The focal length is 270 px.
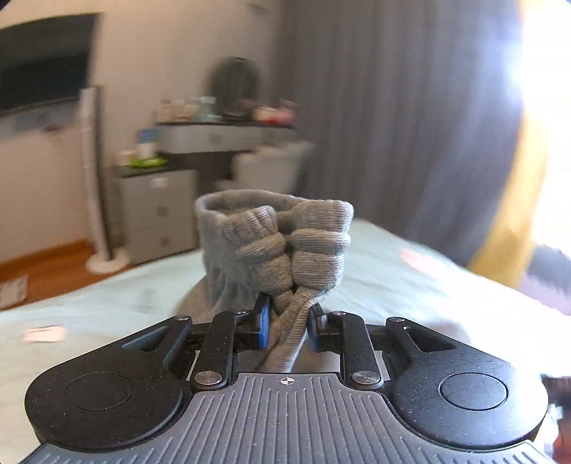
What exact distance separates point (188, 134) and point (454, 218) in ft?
4.434

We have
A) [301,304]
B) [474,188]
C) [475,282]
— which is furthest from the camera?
[474,188]

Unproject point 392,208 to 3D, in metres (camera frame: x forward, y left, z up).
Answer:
(1.303, -0.537, 0.154)

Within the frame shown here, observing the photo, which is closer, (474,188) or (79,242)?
(474,188)

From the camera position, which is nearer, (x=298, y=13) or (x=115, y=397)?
(x=115, y=397)

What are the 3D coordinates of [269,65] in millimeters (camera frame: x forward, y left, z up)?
(1679, 133, 1269)

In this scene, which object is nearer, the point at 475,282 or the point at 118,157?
the point at 475,282

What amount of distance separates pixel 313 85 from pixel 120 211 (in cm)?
134.2

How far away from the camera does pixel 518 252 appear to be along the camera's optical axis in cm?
86.9

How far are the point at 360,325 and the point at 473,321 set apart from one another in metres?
0.501

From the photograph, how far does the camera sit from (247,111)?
66.77 inches

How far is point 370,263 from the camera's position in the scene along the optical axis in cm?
59.1

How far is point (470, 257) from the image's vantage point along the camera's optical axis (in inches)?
41.41

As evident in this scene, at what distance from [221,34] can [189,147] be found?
35.02 inches

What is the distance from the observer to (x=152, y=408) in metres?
0.048

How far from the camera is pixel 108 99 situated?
1.106 m

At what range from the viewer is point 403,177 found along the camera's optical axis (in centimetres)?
122.9

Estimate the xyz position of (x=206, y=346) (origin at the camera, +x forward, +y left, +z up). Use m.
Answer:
(0.075, 0.025, -0.033)

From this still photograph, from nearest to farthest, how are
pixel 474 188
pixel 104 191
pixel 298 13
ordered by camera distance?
1. pixel 474 188
2. pixel 104 191
3. pixel 298 13

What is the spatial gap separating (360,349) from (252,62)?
1.977 metres

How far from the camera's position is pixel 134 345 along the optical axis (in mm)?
73

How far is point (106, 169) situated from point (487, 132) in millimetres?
1949

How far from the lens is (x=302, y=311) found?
115mm
